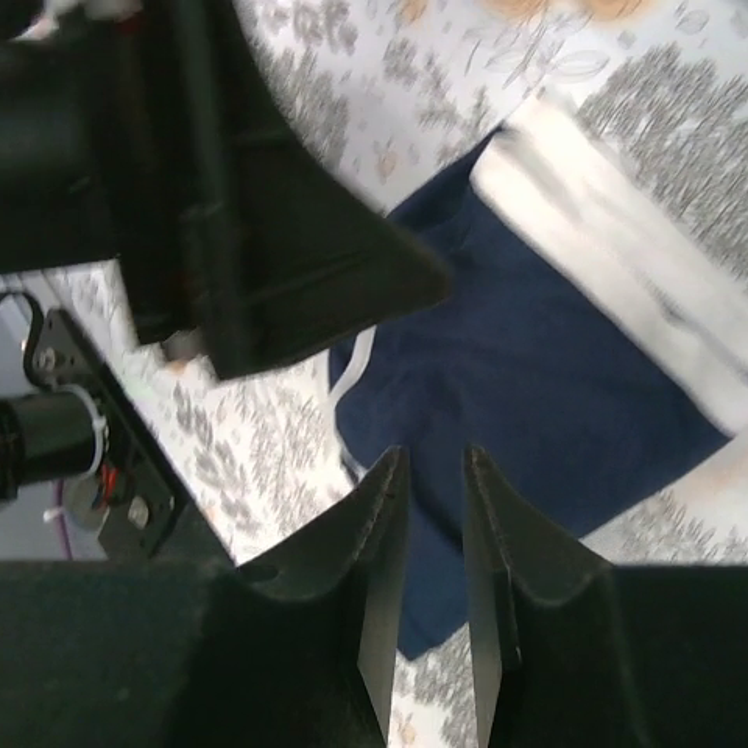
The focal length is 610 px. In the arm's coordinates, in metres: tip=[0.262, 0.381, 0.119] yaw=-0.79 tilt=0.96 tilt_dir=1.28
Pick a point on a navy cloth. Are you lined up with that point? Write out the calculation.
Navy cloth: at (518, 370)
Going straight down, the gripper lands at: (577, 418)
Offset right in the image ≈ -0.024 m
Offset up in the image ≈ 0.017 m
Image right, in the arm's axes = (cos(yaw), sin(yaw)) = (cos(-0.79), sin(-0.79)) = (0.704, -0.710)
Image up, in the arm's axes = (-sin(yaw), cos(yaw)) = (0.710, 0.704)
Move = offset right × image right + offset up × image up = -0.024 × (0.704, -0.710) + 0.017 × (0.710, 0.704) = (-0.005, 0.029) m
Target = tip + move = (0.262, 0.381) + (-0.005, 0.029) = (0.257, 0.410) m
Distance to move = √((-0.005)² + 0.029²) = 0.029 m
Lined up (within 0.02 m)? 0.029 ≥ 0.02, so no
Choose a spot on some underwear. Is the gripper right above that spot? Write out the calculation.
Underwear: at (592, 354)
Going straight down, the gripper lands at: (577, 418)
Offset right in the image ≈ 0.003 m
Offset up in the image ≈ 0.023 m
Image right, in the arm's axes = (cos(yaw), sin(yaw)) = (cos(-0.79), sin(-0.79)) = (0.704, -0.710)
Image up, in the arm's axes = (-sin(yaw), cos(yaw)) = (0.710, 0.704)
Move = offset right × image right + offset up × image up = 0.003 × (0.704, -0.710) + 0.023 × (0.710, 0.704) = (0.018, 0.014) m
Target = tip + move = (0.262, 0.381) + (0.018, 0.014) = (0.280, 0.395) m
Distance to move = √(0.018² + 0.014²) = 0.023 m
Lined up (within 0.02 m)? 0.023 ≥ 0.02, so no
